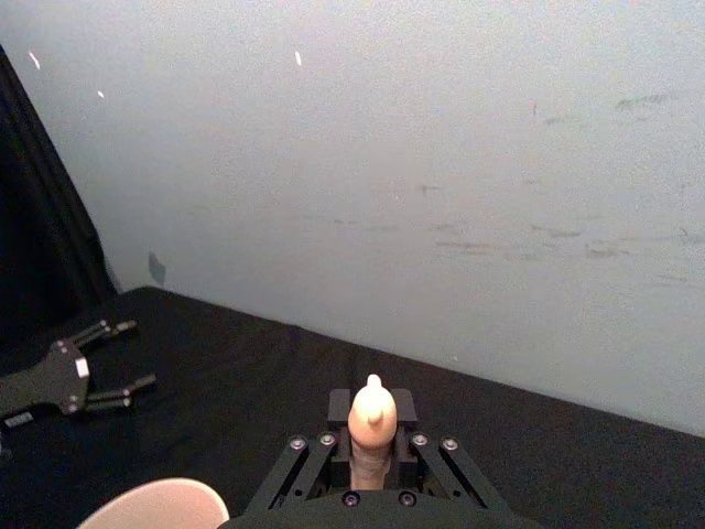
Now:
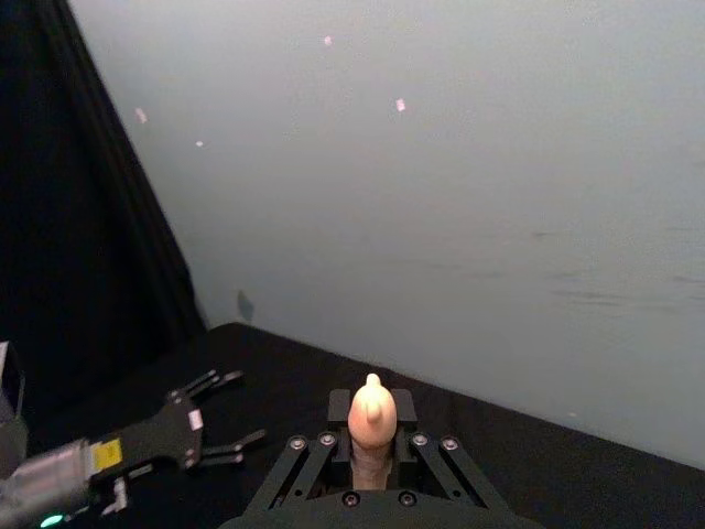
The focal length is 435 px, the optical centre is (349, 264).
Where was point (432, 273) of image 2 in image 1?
[332, 229]
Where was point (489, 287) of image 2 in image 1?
[382, 240]
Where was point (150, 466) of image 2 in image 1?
[30, 414]
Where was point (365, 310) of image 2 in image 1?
[272, 267]
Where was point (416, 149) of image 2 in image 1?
[314, 104]
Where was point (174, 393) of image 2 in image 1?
[60, 343]
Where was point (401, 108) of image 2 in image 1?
[298, 62]
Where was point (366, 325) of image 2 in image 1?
[274, 283]
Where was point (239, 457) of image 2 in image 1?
[127, 401]
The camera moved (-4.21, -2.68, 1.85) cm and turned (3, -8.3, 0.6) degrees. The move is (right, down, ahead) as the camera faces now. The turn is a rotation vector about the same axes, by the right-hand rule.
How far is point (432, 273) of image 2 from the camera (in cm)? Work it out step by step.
Match in image 1: (332, 229)
Lens distortion: small
Without the rotation = (332, 229) rotated by (-3, 8.3, -0.6) degrees = (395, 252)
Parallax in x = 395 - 432 = -37 px
Pixels from centre = 395 - 349 = 46 px
Depth = (focal length × move right - pixels from centre × move ahead) / parallax = (435 × (-4.21) - 46 × 1.85) / (-37) = (-1831.35 - 85.1) / (-37) = -1916.45 / (-37) = 51.8 cm
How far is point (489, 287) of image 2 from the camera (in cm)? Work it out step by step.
Match in image 1: (382, 240)
Lens distortion: small
Without the rotation = (382, 240) rotated by (-3, 8.3, -0.6) degrees = (446, 262)
Parallax in x = 446 - 489 = -43 px
Pixels from centre = 446 - 349 = 97 px
Depth = (focal length × move right - pixels from centre × move ahead) / parallax = (435 × (-4.21) - 97 × 1.85) / (-43) = (-1831.35 - 179.45) / (-43) = -2010.8 / (-43) = 46.8 cm
